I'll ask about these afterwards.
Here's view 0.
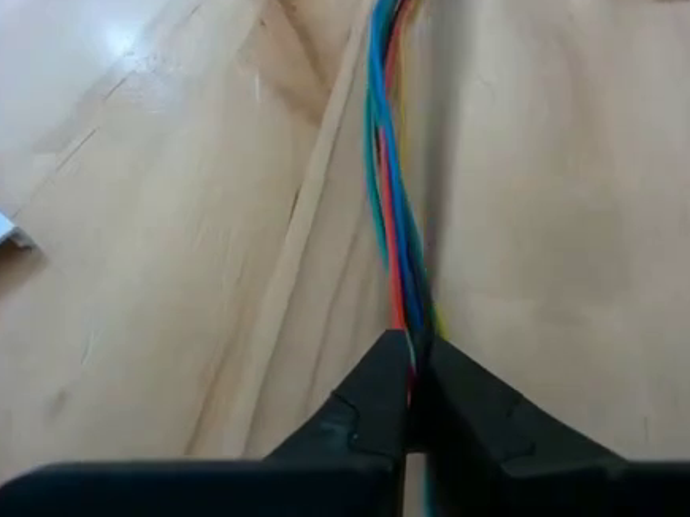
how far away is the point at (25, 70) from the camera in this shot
22.3 cm.

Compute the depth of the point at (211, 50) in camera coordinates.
21.7 cm.

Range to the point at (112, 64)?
21.8 cm.

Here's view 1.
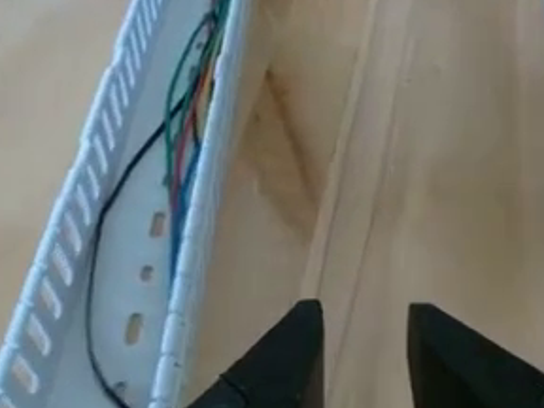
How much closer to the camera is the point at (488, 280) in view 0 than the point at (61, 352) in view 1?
10.0 cm.

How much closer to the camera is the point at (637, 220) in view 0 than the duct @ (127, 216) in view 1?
13.4 cm.

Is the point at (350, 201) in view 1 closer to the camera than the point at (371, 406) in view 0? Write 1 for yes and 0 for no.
0

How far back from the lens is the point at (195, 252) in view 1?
22.0 cm.

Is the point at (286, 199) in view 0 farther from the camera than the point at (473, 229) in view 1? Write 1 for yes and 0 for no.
0

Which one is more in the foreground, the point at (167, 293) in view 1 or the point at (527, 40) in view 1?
The point at (167, 293) in view 1.

